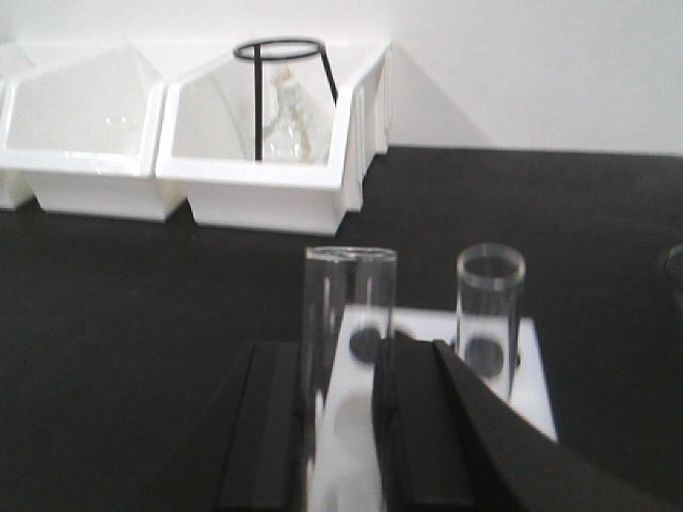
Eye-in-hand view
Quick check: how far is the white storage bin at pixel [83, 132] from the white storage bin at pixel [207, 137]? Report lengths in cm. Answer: roughly 15.6 cm
